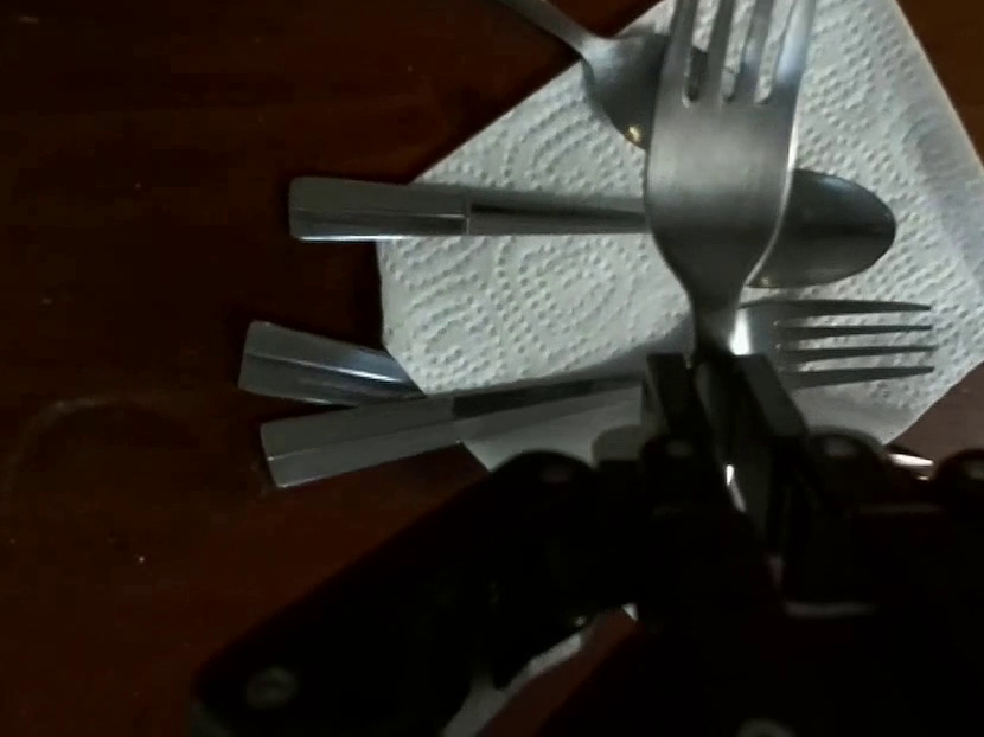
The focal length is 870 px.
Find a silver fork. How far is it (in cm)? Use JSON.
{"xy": [721, 130], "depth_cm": 18.7}
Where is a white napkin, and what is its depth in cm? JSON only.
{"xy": [505, 308], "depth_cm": 23.4}
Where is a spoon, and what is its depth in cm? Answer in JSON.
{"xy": [621, 59], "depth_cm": 22.7}
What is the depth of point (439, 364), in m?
0.234
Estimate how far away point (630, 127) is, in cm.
22.9
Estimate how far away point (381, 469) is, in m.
0.242
